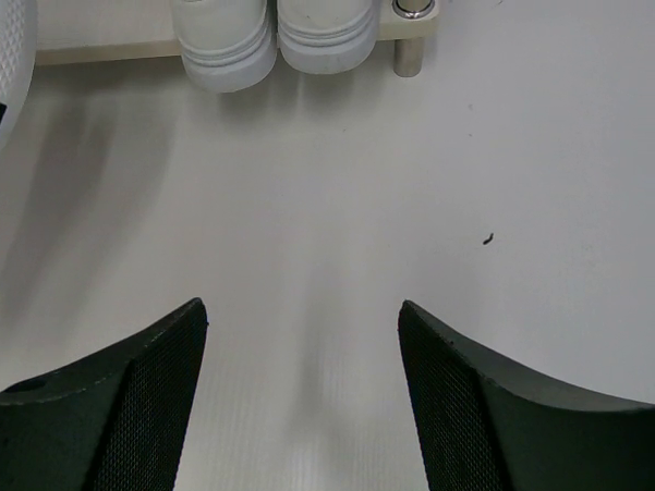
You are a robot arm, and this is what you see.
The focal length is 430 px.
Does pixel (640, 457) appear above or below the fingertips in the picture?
below

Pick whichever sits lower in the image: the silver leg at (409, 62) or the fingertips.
the fingertips

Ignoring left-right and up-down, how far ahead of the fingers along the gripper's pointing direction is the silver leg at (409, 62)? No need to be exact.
approx. 27cm

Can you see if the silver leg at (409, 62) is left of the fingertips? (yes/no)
no

